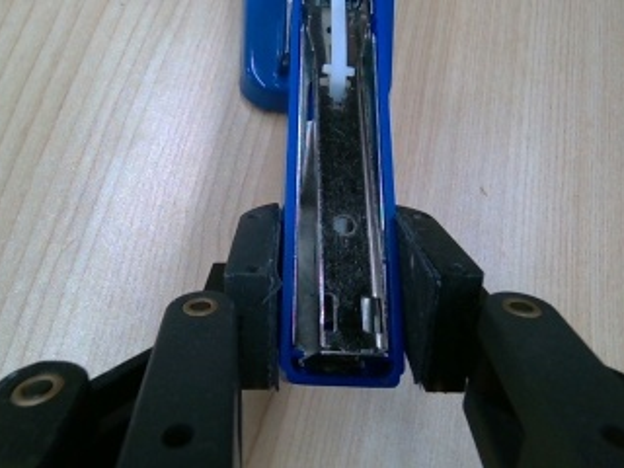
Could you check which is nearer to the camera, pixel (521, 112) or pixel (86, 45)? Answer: pixel (86, 45)
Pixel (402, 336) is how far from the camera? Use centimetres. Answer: 8.4 cm
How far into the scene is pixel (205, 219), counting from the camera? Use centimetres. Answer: 12.6 cm
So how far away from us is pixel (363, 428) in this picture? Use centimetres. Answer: 11.9 cm
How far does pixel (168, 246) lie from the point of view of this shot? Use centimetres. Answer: 12.2 cm
